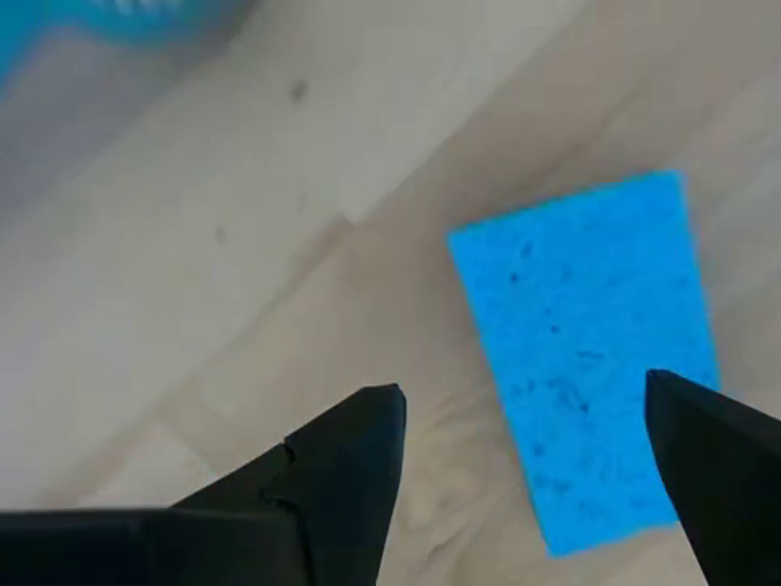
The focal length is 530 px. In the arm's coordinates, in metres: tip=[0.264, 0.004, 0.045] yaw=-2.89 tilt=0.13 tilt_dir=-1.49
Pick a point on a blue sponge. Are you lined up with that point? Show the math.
Blue sponge: at (576, 267)
Where the gripper would land: (506, 341)
Error right in the image ≈ 0.019 m
Error up in the image ≈ 0.020 m
Image right, in the arm's axes = (cos(yaw), sin(yaw)) = (cos(-2.89), sin(-2.89)) = (-0.969, -0.249)
Image up, in the arm's axes = (-sin(yaw), cos(yaw)) = (0.249, -0.969)
Move = error right * image right + error up * image up = 0.019 * (-0.969, -0.249) + 0.020 * (0.249, -0.969) = (-0.013, -0.024) m
Goal = tip + move = (0.264, 0.004) + (-0.013, -0.024) = (0.251, -0.020) m
Distance to move = sqrt((-0.013)^2 + (-0.024)^2) = 0.027 m
Lined up (within 0.02 m)? 0.027 >= 0.02, so no
